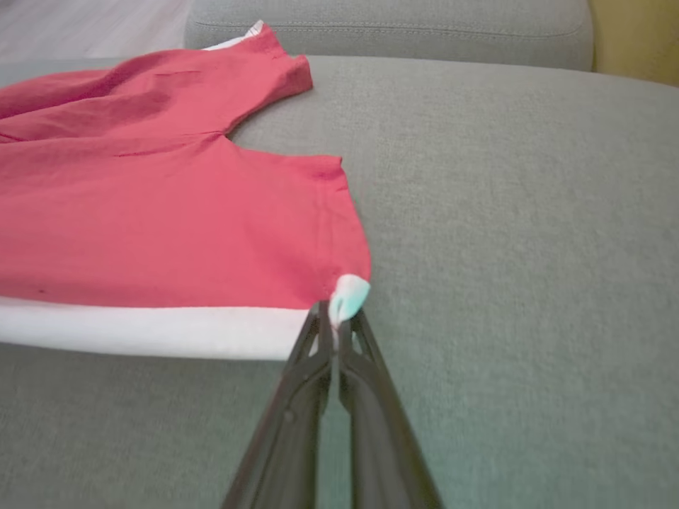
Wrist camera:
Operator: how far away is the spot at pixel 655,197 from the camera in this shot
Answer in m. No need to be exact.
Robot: Approximately 0.24m.
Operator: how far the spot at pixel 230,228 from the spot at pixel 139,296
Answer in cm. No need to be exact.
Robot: Roughly 6cm.
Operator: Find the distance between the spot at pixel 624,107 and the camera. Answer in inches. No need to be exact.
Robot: Estimated at 12in.
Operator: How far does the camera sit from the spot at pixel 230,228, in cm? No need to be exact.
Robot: It's 21cm away.
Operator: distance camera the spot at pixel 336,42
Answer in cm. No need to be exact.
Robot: Depth: 46cm.
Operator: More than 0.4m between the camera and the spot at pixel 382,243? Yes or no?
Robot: no
